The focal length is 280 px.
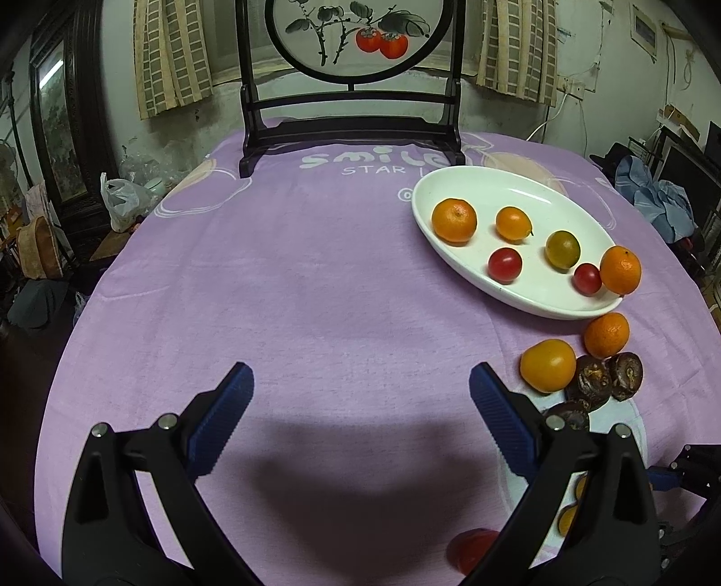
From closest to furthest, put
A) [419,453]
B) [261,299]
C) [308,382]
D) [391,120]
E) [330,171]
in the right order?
[419,453], [308,382], [261,299], [330,171], [391,120]

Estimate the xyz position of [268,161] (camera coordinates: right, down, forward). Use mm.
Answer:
(-153, -208, 411)

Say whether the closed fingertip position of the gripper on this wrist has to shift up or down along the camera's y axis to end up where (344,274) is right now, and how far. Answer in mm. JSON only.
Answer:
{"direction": "up", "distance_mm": 45}

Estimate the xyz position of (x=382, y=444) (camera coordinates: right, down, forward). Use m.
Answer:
(0.013, 0.091, 0.140)

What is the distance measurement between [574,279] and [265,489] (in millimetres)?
298

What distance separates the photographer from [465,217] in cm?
23.0

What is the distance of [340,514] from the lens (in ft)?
0.364

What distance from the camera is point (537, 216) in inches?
11.69

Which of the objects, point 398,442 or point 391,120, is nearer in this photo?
point 398,442

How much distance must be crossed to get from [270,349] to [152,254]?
19.3 cm

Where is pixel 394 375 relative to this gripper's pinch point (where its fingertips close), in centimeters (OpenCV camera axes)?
(2.2, 2.2, 4.0)

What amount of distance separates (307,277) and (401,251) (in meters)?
0.088

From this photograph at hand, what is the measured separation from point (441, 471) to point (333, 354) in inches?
4.03

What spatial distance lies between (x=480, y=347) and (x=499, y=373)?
0.024 metres

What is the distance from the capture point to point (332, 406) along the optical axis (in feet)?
0.511

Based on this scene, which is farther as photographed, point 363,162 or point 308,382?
point 363,162

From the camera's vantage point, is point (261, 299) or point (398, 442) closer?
point (398, 442)

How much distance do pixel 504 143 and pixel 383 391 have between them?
543 millimetres

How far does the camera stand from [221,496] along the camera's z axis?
11.0 centimetres

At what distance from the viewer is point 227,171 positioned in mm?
380

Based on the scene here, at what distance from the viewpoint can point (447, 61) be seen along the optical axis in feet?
2.405

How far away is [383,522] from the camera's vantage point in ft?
0.353

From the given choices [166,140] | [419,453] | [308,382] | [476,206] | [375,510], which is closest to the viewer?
[375,510]

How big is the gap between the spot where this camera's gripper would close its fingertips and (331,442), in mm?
58

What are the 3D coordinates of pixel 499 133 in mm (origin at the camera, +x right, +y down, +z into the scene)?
(582, -638, 925)

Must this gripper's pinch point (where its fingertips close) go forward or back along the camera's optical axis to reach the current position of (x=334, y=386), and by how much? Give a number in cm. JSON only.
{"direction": "forward", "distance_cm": 3.4}

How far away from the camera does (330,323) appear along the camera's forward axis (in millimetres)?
196
